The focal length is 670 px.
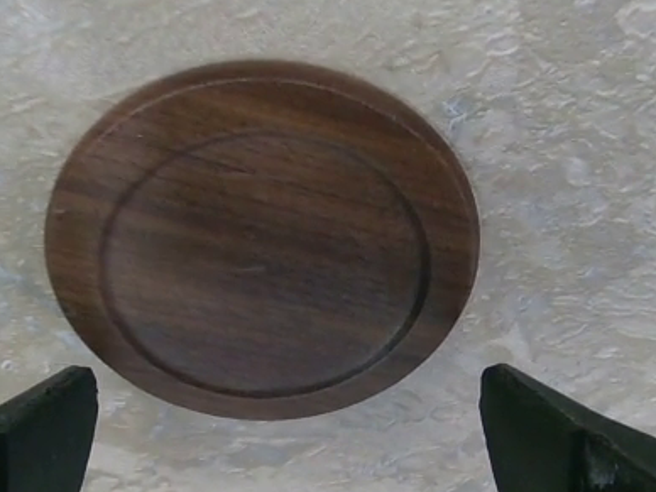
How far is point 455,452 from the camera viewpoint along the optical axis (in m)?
0.189

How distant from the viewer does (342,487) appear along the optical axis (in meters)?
0.195

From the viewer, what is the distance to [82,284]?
13.9 centimetres

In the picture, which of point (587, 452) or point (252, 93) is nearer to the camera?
point (587, 452)

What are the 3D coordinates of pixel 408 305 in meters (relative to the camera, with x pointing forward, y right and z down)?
(0.148, 0.018, 0.013)

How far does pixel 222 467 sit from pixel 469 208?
0.347 ft

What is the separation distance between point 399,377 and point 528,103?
2.70 inches

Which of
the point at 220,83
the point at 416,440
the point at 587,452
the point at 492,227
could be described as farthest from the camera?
the point at 416,440

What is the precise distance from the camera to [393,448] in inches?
7.32

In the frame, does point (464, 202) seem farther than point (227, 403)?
No

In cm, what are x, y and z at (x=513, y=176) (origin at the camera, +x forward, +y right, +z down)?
(13.7, 3.7, -1.4)

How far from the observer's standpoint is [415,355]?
15.6 cm

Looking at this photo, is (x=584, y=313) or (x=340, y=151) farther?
(x=584, y=313)

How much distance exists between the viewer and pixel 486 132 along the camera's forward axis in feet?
0.430

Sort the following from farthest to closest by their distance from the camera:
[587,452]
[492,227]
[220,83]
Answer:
[492,227] → [220,83] → [587,452]

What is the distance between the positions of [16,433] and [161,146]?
0.056 meters

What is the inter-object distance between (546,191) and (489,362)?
4.9cm

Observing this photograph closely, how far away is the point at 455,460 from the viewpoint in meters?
0.191

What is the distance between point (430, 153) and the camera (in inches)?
4.93

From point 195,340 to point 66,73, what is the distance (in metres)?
0.065

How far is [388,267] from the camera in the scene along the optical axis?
142 millimetres

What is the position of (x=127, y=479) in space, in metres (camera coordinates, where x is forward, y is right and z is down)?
(0.187, -0.059, 0.069)

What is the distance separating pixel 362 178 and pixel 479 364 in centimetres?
6.6
